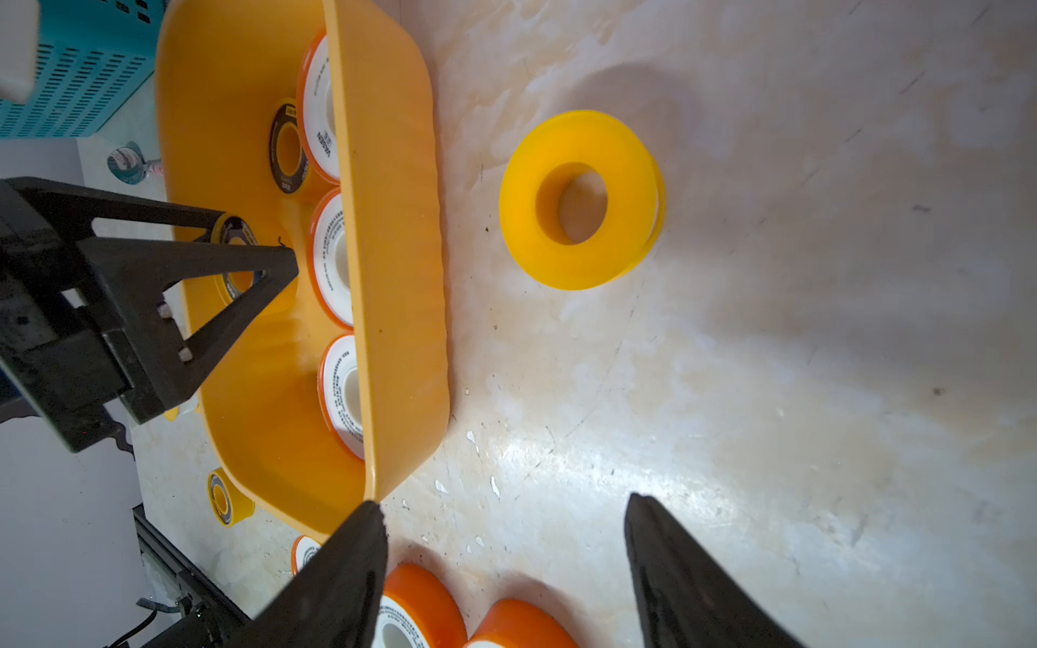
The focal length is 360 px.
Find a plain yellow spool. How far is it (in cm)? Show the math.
Location: (581, 140)
Endpoints: (531, 132), (627, 271)
Apparent size = sqrt((627 - 531)^2 + (271 - 132)^2) = 169 px
Physical size: about 5.9 cm
Distance = focal length * physical size / apparent size = 360 * 5.9 / 169 = 12.6 cm
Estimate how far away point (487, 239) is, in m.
0.18
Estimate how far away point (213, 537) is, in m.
0.43
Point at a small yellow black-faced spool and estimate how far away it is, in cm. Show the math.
Location: (289, 165)
Endpoints: (276, 110), (296, 191)
Apparent size = sqrt((296 - 276)^2 + (191 - 110)^2) = 83 px
Physical size: about 5.0 cm
Distance = focal length * physical size / apparent size = 360 * 5.0 / 83 = 21.7 cm
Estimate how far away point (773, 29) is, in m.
0.12
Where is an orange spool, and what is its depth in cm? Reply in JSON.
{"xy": [516, 624], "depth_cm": 18.6}
